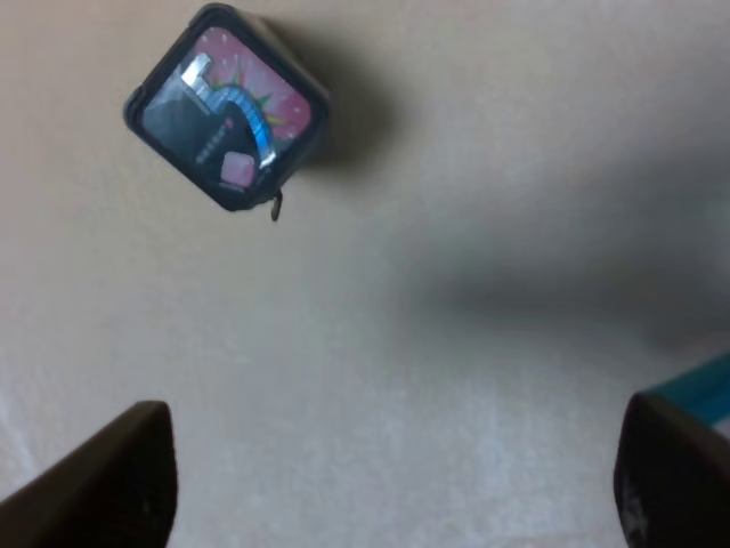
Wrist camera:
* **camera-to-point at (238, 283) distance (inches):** 10.9
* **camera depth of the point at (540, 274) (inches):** 11.2
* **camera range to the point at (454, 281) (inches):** 11.2
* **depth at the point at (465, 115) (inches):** 10.4
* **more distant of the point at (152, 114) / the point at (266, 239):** point at (266, 239)
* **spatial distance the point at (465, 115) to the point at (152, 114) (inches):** 5.0
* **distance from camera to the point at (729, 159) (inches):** 10.8
